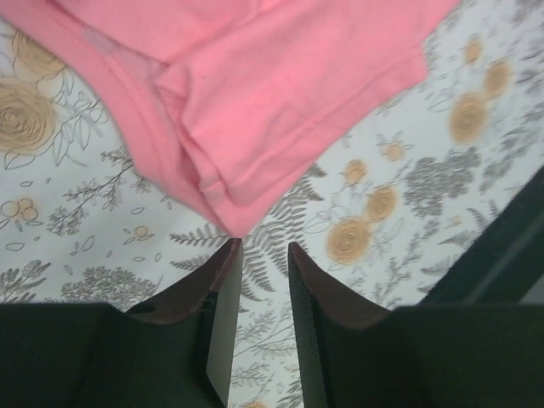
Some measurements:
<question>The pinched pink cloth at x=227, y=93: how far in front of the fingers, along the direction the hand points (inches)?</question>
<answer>3.6 inches or so.</answer>
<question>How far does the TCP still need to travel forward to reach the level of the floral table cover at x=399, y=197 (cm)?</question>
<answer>Something like 10.4 centimetres.</answer>
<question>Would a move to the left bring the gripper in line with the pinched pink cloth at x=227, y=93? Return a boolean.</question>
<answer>True</answer>
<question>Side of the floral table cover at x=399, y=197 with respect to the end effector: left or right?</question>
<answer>Looks like right.</answer>
